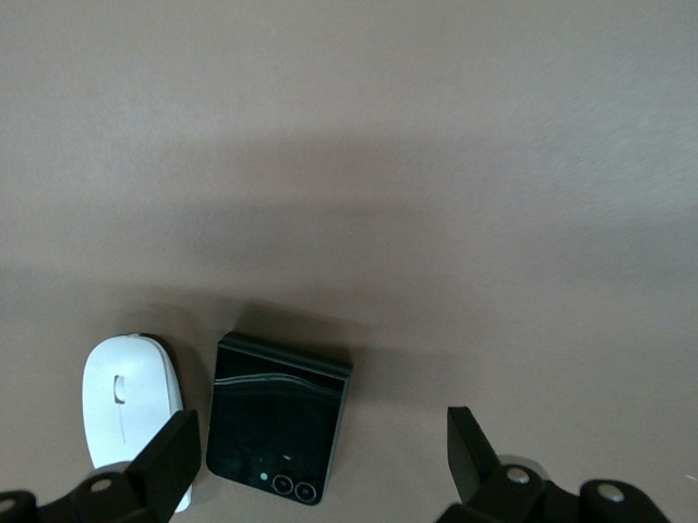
How wide is the phone where the fingers would close on it in cm?
Answer: 6.8
In three-dimensional space, how far apart are the mouse @ (129, 409) and the phone @ (280, 433) in cm?
Answer: 8.4
From where this photo was taken, how far away is the phone in cm?
Answer: 21.9
